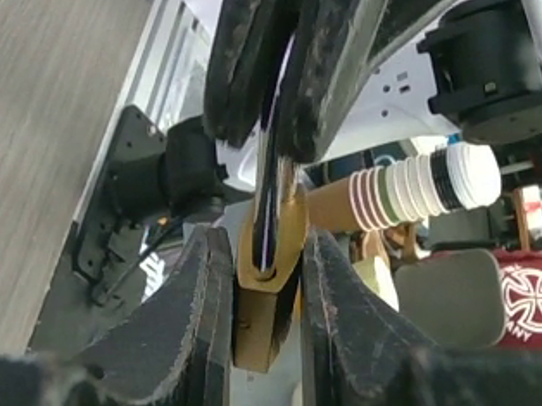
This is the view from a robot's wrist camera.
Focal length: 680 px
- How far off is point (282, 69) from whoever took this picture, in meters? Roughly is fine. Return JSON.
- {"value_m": 0.10}
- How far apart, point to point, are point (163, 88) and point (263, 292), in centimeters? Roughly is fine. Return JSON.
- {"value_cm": 69}
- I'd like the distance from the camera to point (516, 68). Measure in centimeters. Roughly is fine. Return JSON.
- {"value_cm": 45}
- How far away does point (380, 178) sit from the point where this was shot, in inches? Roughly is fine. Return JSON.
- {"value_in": 38}
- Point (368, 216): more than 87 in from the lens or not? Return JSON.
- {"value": false}
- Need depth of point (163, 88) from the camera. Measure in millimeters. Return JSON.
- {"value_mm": 780}
